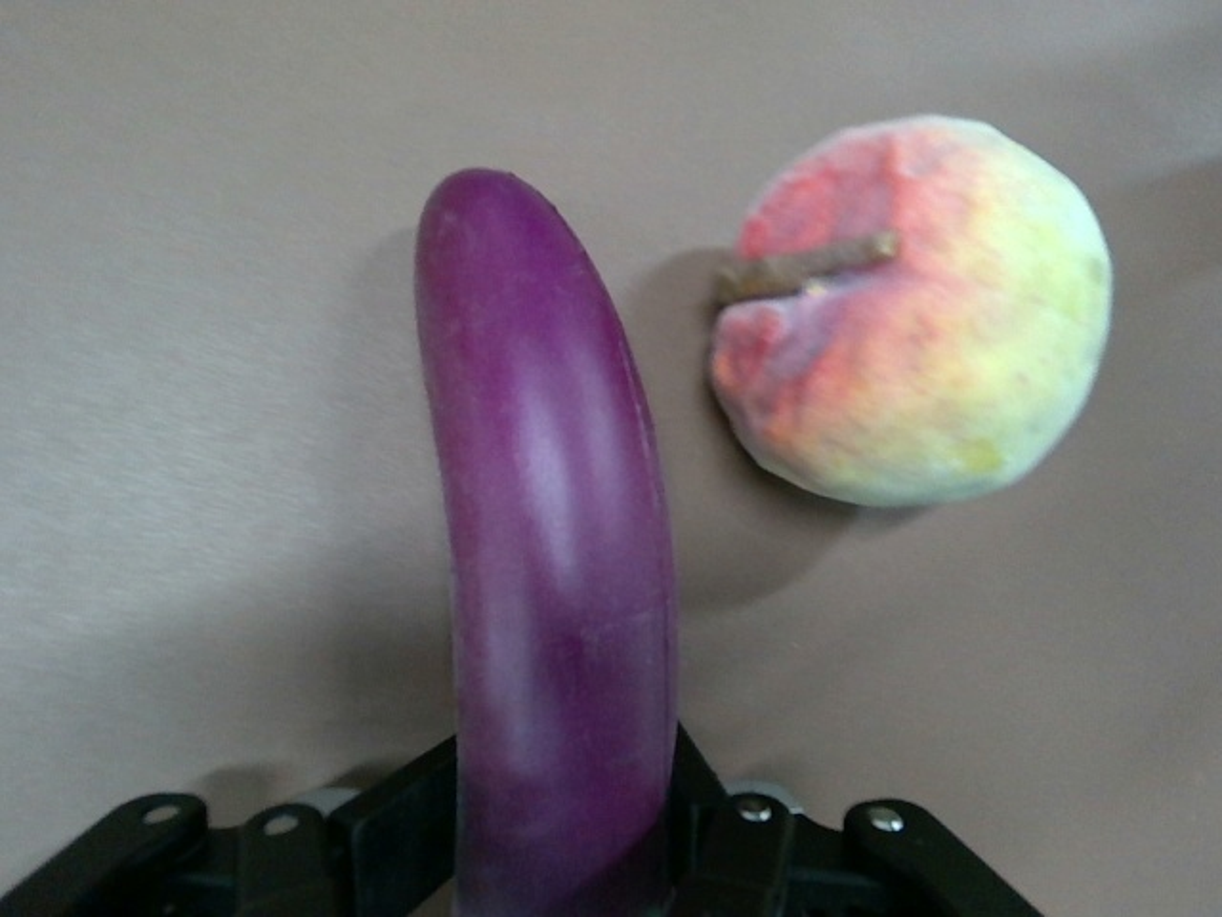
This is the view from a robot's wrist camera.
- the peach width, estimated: 6.6 cm
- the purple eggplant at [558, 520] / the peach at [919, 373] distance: 6.1 cm
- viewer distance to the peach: 11.6 cm
